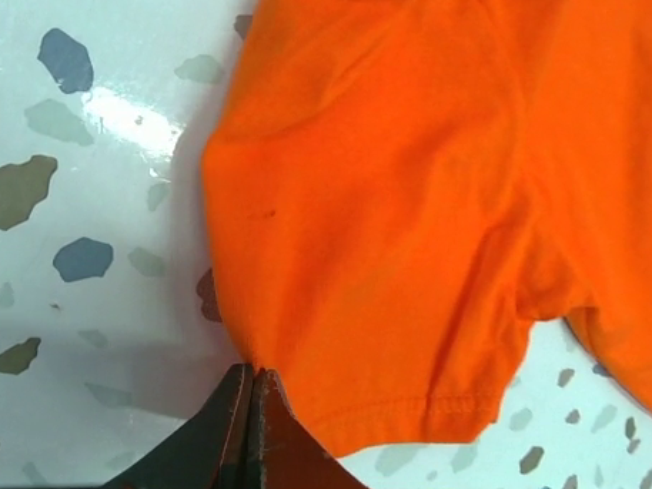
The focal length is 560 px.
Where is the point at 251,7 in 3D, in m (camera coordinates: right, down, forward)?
(-0.022, -0.068, 0.163)

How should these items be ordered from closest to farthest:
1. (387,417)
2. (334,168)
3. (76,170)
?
1. (76,170)
2. (334,168)
3. (387,417)

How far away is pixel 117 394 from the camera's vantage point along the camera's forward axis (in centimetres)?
15.6

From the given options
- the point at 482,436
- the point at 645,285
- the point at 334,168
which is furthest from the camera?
the point at 645,285

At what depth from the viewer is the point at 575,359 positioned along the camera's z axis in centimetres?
26.4

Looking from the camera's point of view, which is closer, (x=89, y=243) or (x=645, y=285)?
(x=89, y=243)

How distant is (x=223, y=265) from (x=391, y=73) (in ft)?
0.280

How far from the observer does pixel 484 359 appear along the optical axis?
0.221m

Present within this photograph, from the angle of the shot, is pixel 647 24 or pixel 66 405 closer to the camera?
pixel 66 405

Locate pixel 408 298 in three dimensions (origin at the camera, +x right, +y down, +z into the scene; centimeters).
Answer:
(2.9, 2.0, 20.2)

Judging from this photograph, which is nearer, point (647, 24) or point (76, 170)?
point (76, 170)

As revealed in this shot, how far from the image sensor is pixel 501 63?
20.7 centimetres

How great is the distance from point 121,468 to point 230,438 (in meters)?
0.089

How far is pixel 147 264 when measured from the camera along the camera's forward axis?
15.7cm

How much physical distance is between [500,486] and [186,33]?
0.745 feet

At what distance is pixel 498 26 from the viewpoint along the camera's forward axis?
0.209 m

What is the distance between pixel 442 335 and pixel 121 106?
13.8 centimetres

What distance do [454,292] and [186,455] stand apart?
0.149 meters

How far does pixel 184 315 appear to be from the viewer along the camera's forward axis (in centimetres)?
16.4

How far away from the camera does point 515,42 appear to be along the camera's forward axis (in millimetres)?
213

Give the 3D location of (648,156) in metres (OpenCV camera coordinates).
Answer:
(0.141, -0.038, 0.257)

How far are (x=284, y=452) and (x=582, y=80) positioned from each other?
0.211 m

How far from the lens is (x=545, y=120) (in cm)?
22.8
